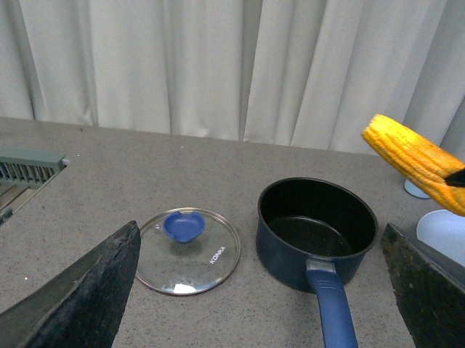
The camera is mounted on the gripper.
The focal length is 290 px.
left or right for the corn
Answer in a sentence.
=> In the photo, the corn is found to the right of the gripper.
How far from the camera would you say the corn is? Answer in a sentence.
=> The corn appears at a camera distance of 13.2in.
